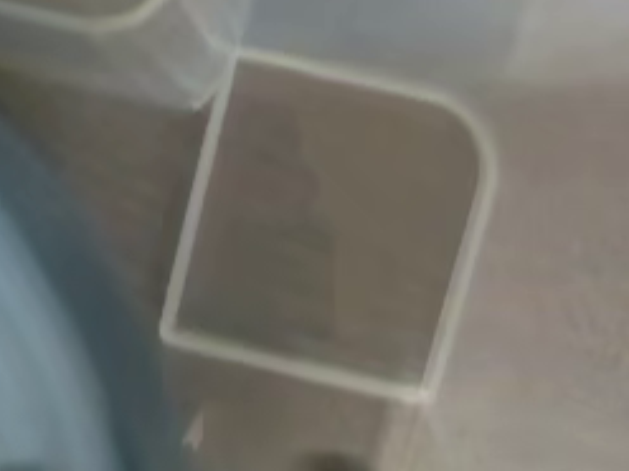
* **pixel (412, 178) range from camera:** 0.216 m.
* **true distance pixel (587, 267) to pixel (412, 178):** 0.049 m.
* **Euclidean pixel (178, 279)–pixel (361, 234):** 0.048 m.
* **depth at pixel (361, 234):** 0.217 m.
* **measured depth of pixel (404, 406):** 0.224 m.
